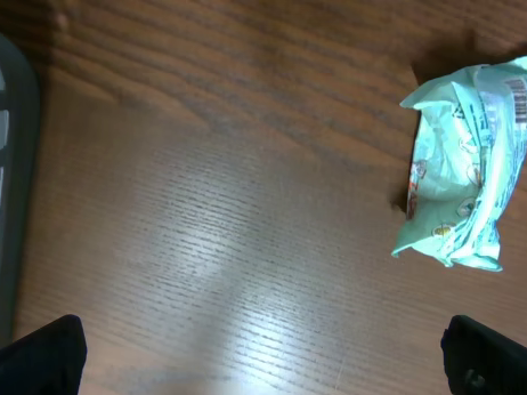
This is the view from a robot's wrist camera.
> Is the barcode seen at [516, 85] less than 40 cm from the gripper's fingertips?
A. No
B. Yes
B
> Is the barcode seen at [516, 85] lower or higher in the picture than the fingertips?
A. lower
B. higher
B
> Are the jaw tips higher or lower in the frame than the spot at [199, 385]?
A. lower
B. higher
B
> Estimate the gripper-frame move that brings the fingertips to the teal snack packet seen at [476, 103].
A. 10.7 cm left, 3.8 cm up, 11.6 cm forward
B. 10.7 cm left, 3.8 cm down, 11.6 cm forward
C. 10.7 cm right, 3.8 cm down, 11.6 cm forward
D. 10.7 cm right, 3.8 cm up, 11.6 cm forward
D
